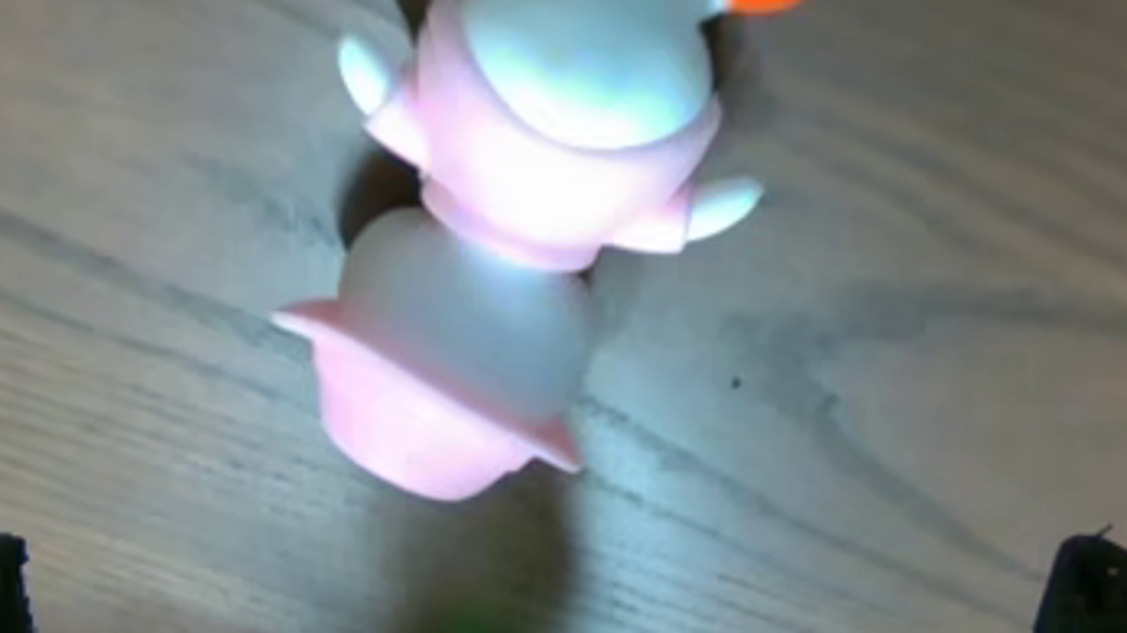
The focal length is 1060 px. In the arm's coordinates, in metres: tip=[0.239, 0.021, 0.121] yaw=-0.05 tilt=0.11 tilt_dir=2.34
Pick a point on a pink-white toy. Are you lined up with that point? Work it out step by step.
Pink-white toy: pixel (550, 108)
Where the gripper would land: (556, 216)
Gap right in the picture ≈ -0.001 m
Gap up in the picture ≈ 0.020 m
Picture right, in the arm's axes = (cos(yaw), sin(yaw)) = (cos(-0.05), sin(-0.05)) = (0.999, -0.050)
Picture up, in the arm's axes = (-sin(yaw), cos(yaw)) = (0.050, 0.999)
Move = gap right × picture right + gap up × picture up = -0.001 × (0.999, -0.050) + 0.020 × (0.050, 0.999) = (0.000, 0.020) m
Target = tip + move = (0.239, 0.021) + (0.000, 0.020) = (0.239, 0.041) m
Length of the move = √(0.000² + 0.020²) = 0.02000 m
Lined up (within 0.02 m)? 0.02000 ≥ 0.02, so no
